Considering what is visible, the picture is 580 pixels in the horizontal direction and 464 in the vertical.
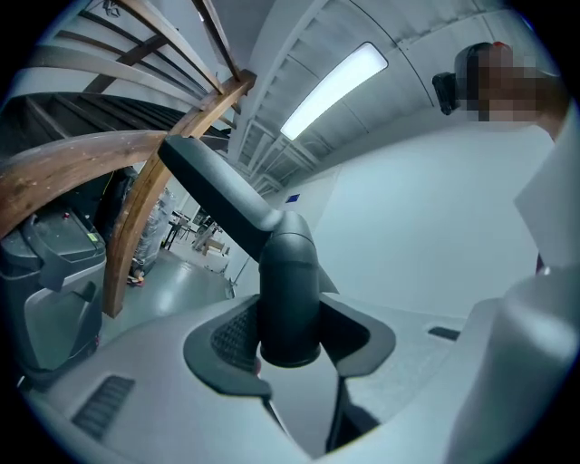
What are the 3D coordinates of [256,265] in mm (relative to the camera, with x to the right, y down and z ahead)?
(-455, 468, 1759)

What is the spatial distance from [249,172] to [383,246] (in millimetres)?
2879

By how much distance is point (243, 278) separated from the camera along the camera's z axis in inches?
76.89

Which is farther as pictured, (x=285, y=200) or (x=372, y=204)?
(x=285, y=200)

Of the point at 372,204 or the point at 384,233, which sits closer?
the point at 384,233

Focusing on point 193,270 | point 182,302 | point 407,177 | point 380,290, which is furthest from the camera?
point 193,270

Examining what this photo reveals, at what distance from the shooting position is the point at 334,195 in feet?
3.708

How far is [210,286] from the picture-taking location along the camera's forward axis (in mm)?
2038

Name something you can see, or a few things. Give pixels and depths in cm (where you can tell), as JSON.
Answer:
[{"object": "nozzle", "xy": [290, 291], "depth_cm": 8.0}, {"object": "wooden stair railing", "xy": [86, 168]}]

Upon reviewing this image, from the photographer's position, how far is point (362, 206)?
84.1 centimetres

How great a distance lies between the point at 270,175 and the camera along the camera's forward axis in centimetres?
244.5

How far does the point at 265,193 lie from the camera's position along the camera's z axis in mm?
3305

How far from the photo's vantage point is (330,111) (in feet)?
3.693

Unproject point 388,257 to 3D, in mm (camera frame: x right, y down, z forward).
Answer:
(468, 129, 566)

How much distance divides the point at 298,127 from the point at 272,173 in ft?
5.226

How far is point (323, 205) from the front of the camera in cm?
120.2

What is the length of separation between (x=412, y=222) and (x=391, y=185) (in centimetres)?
30.4

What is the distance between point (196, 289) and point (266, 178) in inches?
88.84
